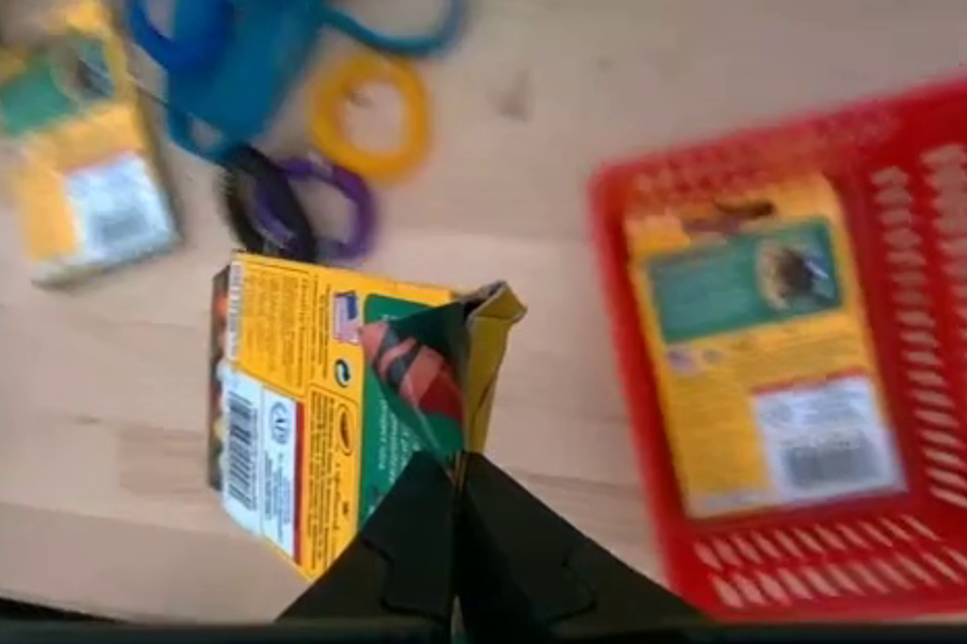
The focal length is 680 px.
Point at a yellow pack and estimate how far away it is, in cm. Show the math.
Position in the image: (742, 266)
Endpoints: (658, 376), (866, 329)
Apparent span = √((866 - 658)² + (376 - 329)²) = 213 px
Real span ≈ 7.1 cm
Depth = focal length × real span / apparent span = 680 × 7.1 / 213 = 22.7 cm
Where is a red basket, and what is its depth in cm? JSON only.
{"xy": [941, 547], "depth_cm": 21.3}
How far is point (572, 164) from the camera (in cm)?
26.3
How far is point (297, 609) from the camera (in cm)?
6.1
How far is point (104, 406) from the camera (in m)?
0.313
